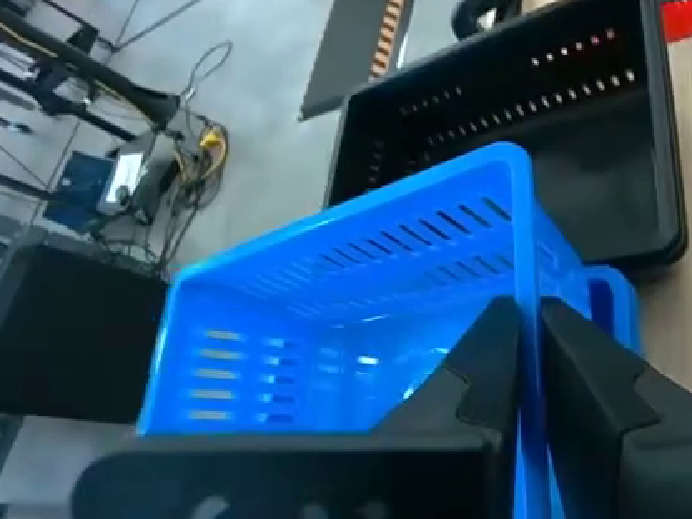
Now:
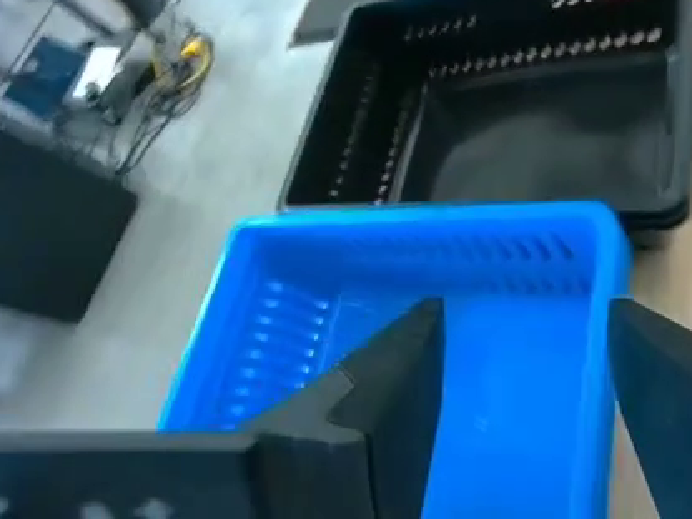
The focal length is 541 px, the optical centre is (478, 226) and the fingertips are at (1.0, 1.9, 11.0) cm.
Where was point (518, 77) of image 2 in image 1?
[512, 131]
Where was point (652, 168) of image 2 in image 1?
[650, 203]
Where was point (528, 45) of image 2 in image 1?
[513, 103]
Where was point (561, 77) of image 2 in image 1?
[552, 125]
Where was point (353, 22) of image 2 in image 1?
[352, 108]
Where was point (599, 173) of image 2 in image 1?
[605, 212]
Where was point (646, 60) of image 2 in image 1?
[629, 98]
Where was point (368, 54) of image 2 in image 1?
[370, 134]
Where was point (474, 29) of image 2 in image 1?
[463, 96]
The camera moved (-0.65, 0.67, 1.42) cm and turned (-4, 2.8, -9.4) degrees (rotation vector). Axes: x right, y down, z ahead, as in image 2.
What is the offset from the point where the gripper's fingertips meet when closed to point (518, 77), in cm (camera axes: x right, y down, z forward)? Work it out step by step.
Match in image 1: (512, 131)
Lens distortion: small
Corrected for the turn = (512, 131) rotated by (4, -2.8, 9.4) degrees = (504, 97)
Shift in y = 97 - 77 = 20 px
Pixels from centre = 97 - 226 = -129 px
Depth = (focal length * move down - pixels from centre * move ahead) / shift = (541 * 0.67 - (-129) * 1.42) / 20 = (362.47 - (-183.18)) / 20 = 545.65 / 20 = 27.3 cm
Right of the camera = (x - centre x) * depth / focal length = (518 - 478) * 27.3 / 541 = 2.0 cm
Down from the camera = (y - centre y) * depth / focal length = (77 - 226) * 27.3 / 541 = -7.5 cm
From the fingertips = (right, down, depth) - fingertips = (2.0, -7.5, 27.3) - (1.0, 1.9, 11.0) = (1.0, -9.4, 16.3) cm
Between the fingers? no
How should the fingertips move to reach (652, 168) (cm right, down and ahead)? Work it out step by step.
Match in image 1: (650, 203)
Lens distortion: small
Corrected for the turn = (650, 203) rotated by (4, -2.8, 9.4) degrees = (626, 192)
Shift in x = 626 - 652 = -26 px
Pixels from centre = 626 - 478 = 148 px
Depth = (focal length * move right - pixels from centre * move ahead) / shift = (541 * (-0.65) - 148 * 1.42) / (-26) = (-351.65 - 210.16) / (-26) = -561.81 / (-26) = 21.6 cm
Right of the camera = (x - centre x) * depth / focal length = (652 - 478) * 21.6 / 541 = 6.9 cm
Down from the camera = (y - centre y) * depth / focal length = (168 - 226) * 21.6 / 541 = -2.3 cm
From the fingertips = (right, down, depth) - fingertips = (6.9, -2.3, 21.6) - (1.0, 1.9, 11.0) = (5.9, -4.2, 10.6) cm
Between the fingers? no
